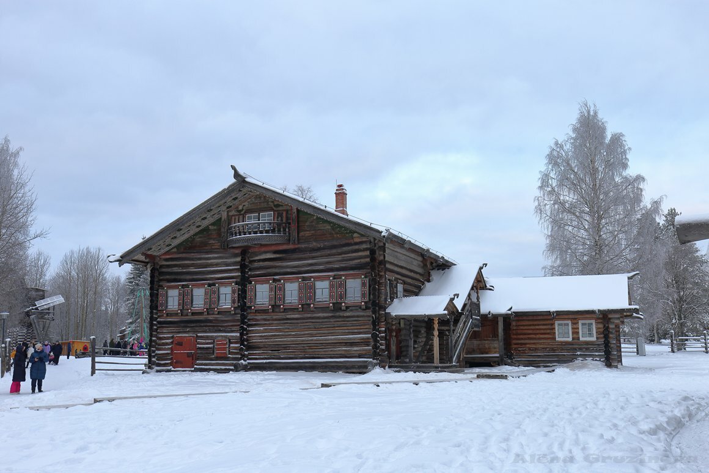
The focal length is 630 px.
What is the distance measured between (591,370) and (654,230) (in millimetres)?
16178

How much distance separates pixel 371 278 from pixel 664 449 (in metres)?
17.1

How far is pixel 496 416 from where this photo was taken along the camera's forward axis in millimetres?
11398

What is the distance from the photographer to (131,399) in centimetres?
1565

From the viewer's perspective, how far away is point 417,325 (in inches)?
1117

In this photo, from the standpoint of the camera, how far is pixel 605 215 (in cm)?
4028

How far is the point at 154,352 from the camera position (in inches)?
1153

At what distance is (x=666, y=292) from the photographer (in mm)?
54688

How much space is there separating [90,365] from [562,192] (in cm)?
3053

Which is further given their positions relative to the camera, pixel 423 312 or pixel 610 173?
pixel 610 173

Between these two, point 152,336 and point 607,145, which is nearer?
point 152,336

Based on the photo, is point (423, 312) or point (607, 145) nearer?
point (423, 312)

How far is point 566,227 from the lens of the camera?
4103 centimetres

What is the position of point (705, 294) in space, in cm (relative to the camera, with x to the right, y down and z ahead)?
(3122, 516, 5644)

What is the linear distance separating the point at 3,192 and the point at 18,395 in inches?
1172

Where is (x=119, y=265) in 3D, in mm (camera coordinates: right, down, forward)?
(-10475, 1280, 28297)

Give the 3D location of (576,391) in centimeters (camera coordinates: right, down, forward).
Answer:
(562, 391, 1606)

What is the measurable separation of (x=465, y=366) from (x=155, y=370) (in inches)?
593

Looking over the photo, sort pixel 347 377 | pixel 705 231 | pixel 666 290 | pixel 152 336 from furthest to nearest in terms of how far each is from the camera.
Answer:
pixel 666 290
pixel 152 336
pixel 347 377
pixel 705 231

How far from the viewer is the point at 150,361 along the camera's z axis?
29.1m

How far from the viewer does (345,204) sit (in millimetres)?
29812

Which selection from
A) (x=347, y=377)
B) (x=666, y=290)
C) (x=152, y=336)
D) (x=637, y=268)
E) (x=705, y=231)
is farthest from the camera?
(x=666, y=290)

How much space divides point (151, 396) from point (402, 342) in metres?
13.2
